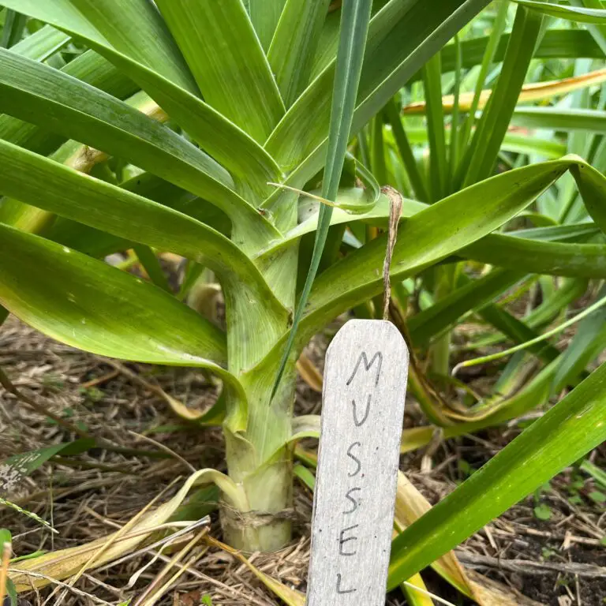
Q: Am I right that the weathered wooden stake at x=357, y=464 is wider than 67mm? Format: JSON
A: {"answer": false}
